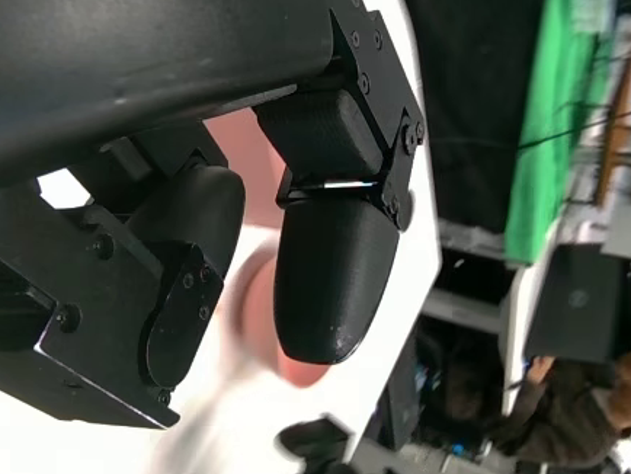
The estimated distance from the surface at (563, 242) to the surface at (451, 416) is 62 centimetres.
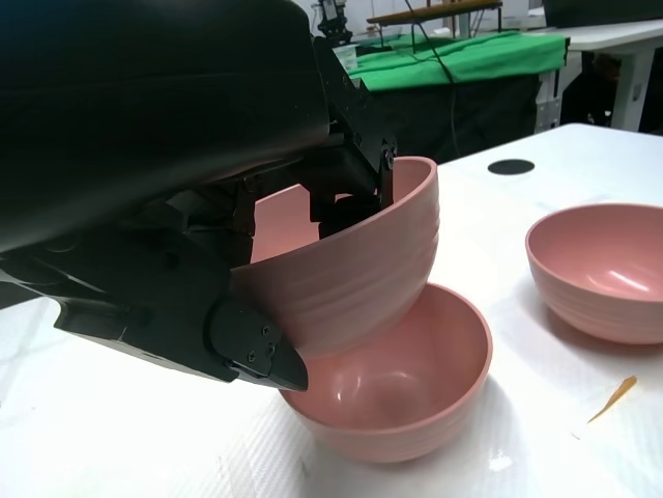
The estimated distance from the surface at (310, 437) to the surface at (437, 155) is 78 centimetres.
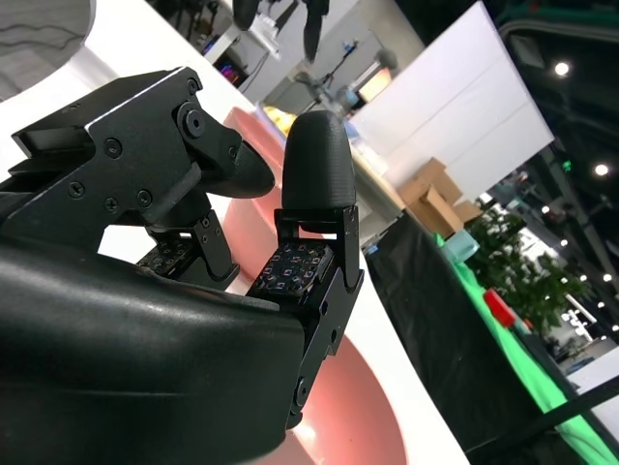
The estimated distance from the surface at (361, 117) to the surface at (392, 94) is 21 centimetres.
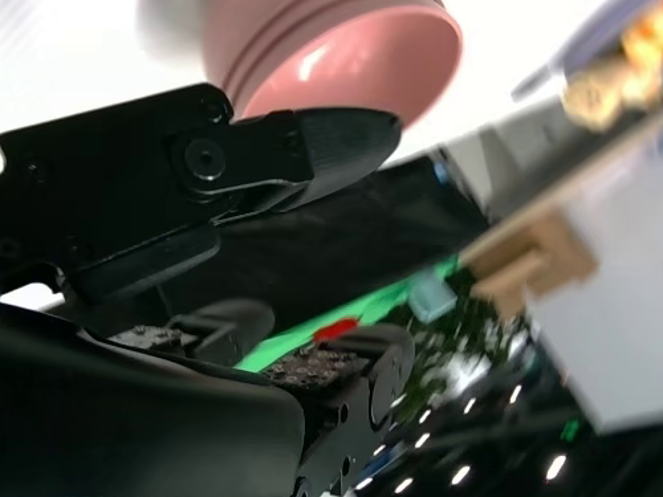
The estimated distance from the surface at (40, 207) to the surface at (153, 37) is 23 centimetres.
